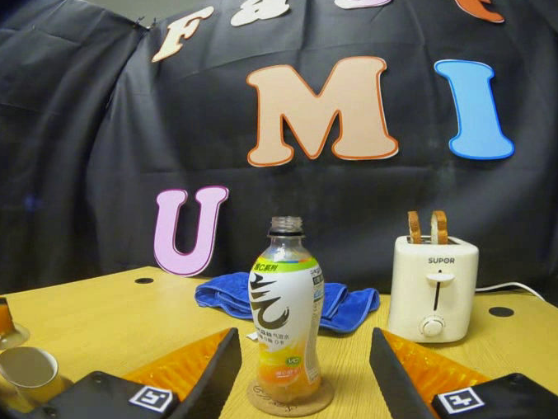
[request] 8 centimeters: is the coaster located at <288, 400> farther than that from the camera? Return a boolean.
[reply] true
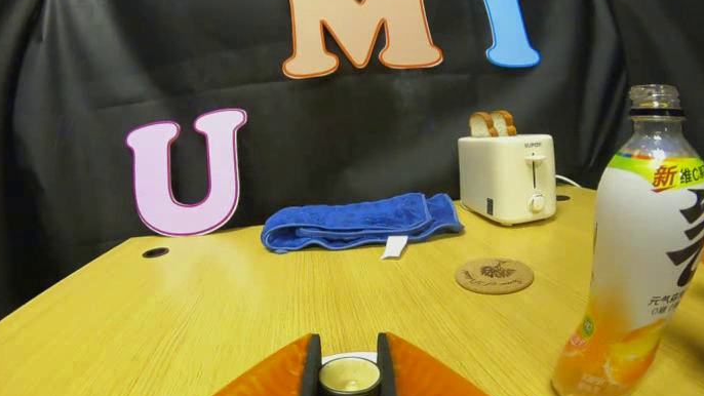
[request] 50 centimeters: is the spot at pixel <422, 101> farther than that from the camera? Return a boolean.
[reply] true
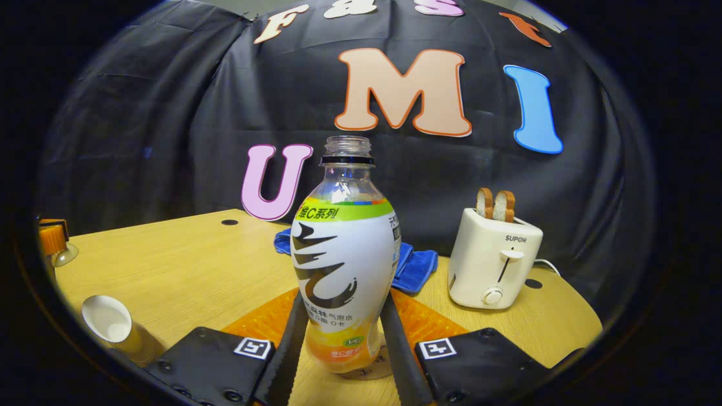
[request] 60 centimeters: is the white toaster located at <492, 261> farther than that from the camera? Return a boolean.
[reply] false
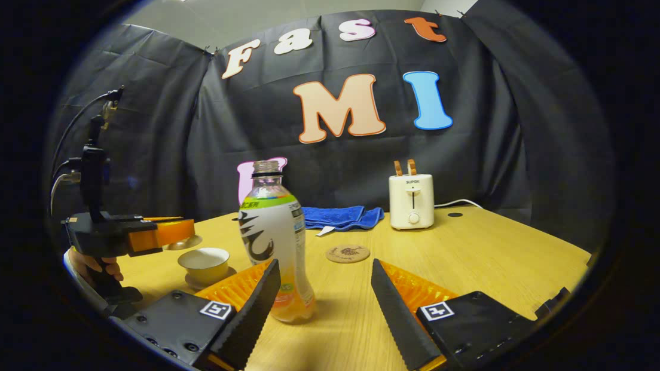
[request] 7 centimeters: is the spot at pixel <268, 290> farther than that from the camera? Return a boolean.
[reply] true
